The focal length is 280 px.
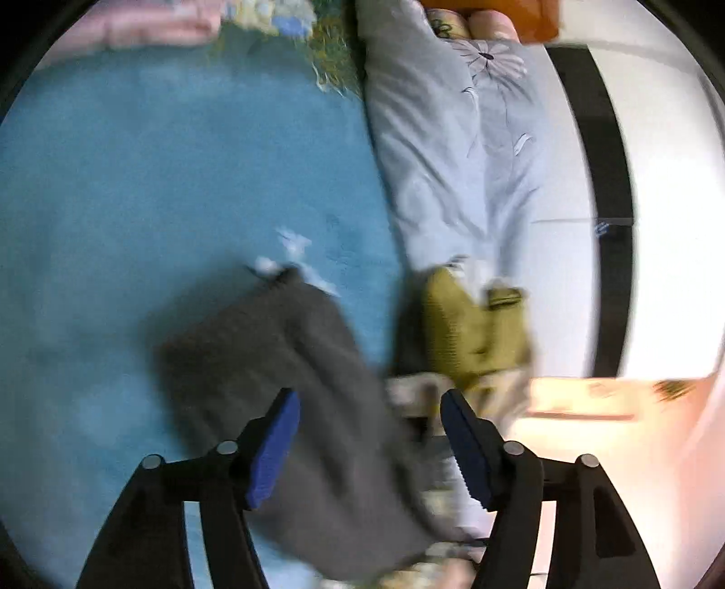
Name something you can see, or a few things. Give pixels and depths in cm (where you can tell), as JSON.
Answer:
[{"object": "olive-green garment", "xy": [466, 335], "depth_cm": 37.2}, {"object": "blue blanket", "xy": [158, 181], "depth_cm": 13.8}, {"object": "dark grey garment", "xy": [325, 423]}, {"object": "pale floral quilt", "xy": [453, 150], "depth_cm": 35.6}]

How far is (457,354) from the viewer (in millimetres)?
352

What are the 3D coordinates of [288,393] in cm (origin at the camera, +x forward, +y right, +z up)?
(11.4, -3.3, -3.1)

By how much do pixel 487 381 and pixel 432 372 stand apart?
0.079 m

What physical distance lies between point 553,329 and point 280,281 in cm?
157.7

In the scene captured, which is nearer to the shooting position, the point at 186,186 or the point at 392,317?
the point at 186,186

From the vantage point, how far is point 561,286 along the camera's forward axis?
1.194 metres

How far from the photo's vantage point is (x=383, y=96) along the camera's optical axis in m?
0.311

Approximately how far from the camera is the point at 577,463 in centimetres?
6.4

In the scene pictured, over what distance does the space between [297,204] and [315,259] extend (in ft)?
0.195

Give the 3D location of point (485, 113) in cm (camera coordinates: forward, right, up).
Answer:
(51.4, 30.0, 52.0)

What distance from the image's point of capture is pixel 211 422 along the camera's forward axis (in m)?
0.172

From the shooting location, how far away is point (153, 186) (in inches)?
5.34

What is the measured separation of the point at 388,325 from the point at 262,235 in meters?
0.215

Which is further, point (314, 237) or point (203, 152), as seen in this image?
point (314, 237)

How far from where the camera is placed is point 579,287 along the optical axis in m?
1.143

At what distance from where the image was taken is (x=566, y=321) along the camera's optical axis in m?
1.265
